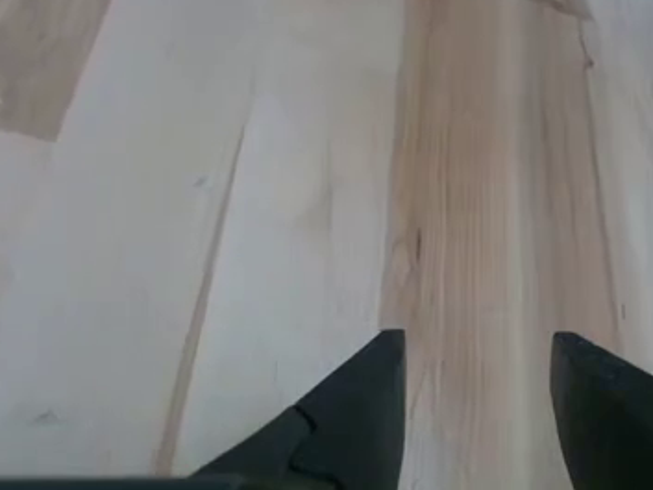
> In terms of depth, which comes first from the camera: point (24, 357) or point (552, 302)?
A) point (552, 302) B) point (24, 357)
B
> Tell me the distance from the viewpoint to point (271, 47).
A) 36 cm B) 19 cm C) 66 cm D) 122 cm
B
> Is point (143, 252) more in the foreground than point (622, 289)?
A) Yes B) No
A
